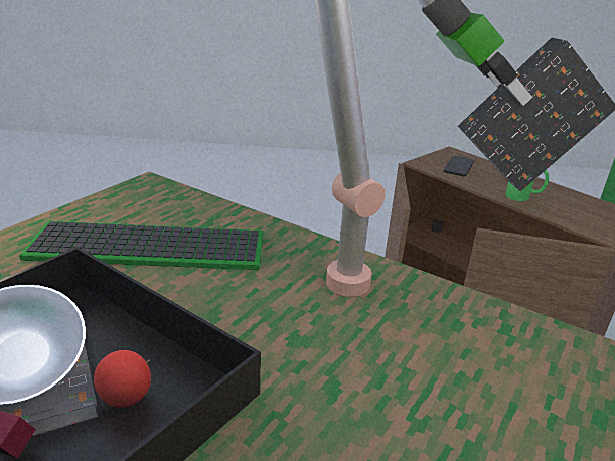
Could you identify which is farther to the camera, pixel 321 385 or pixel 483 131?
pixel 483 131

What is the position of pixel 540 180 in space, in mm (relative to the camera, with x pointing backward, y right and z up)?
(-1691, 717, 154)

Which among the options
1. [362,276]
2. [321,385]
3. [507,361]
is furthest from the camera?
[362,276]

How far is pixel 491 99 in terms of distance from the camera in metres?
1.017

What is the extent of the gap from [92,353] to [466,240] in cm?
136.8

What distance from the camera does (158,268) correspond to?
1.003 meters

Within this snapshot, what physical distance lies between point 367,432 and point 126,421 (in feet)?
1.008

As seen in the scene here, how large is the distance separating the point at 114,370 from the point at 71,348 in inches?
3.70

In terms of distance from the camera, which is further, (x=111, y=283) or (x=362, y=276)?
(x=362, y=276)

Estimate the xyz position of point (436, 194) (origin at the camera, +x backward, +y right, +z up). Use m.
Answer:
(-1.975, 0.464, 0.129)

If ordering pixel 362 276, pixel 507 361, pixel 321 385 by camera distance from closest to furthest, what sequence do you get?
pixel 321 385, pixel 507 361, pixel 362 276

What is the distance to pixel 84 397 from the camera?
69.3cm

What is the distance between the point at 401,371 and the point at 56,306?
49.5 cm

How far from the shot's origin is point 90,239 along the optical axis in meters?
1.047

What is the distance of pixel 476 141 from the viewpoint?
100.8 centimetres

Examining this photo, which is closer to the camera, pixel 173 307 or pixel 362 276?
pixel 173 307

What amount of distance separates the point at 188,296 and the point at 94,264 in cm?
16.1

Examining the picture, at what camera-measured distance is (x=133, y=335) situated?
32.85 inches

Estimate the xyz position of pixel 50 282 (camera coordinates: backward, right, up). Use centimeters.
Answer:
(-88.6, -41.5, -8.4)

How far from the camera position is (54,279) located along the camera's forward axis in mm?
891

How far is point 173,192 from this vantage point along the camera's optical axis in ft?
4.204

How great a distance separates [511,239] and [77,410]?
1.077 meters

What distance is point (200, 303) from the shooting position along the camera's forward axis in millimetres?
919
